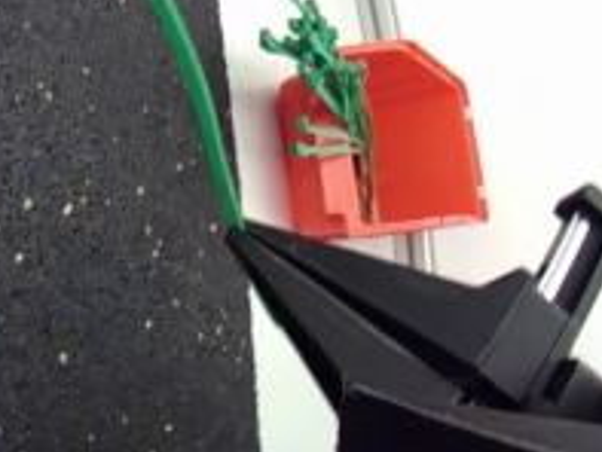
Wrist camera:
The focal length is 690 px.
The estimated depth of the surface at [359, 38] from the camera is 813 millimetres.
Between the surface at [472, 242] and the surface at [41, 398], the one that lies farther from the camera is the surface at [472, 242].
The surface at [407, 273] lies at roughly 181 millimetres from the camera.
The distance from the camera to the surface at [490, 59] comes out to 791 millimetres.
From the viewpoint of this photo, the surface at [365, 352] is 173 millimetres away.
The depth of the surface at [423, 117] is 688 millimetres.
